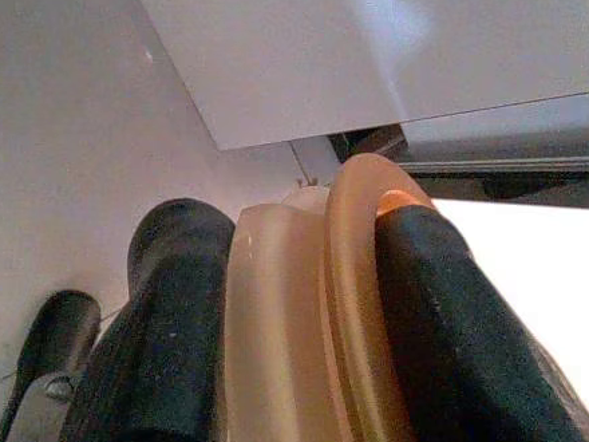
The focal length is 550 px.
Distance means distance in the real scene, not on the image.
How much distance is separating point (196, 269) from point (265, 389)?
1.9 cm

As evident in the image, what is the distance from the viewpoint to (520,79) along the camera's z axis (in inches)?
8.26

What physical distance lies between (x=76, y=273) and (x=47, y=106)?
18.6cm

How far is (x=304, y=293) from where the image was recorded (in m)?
0.076

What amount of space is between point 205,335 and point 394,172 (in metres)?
0.059

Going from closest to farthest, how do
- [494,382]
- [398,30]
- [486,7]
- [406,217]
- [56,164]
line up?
1. [494,382]
2. [406,217]
3. [486,7]
4. [398,30]
5. [56,164]

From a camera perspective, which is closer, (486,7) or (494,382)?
(494,382)

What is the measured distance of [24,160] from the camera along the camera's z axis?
1.845ft

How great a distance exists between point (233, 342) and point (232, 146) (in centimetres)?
52.5

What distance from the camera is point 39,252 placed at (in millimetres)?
578

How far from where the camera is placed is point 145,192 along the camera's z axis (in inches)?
24.04

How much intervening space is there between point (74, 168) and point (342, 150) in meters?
0.315

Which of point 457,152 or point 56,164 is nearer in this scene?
point 457,152

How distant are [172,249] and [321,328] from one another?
25 mm

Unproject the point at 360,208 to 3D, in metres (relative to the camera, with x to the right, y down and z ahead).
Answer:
(0.011, -0.002, 0.090)

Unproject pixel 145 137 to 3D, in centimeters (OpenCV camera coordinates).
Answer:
(-16.8, -9.5, 60.2)

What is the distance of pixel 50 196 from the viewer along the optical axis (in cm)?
57.6

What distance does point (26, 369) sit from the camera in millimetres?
552

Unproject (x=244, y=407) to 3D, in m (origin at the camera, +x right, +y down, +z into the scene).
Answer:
(-0.006, 0.023, 0.067)

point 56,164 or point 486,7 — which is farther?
point 56,164

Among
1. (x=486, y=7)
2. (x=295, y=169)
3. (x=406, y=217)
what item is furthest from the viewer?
(x=295, y=169)

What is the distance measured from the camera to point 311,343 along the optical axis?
70 mm

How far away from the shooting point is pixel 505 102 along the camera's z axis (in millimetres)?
222
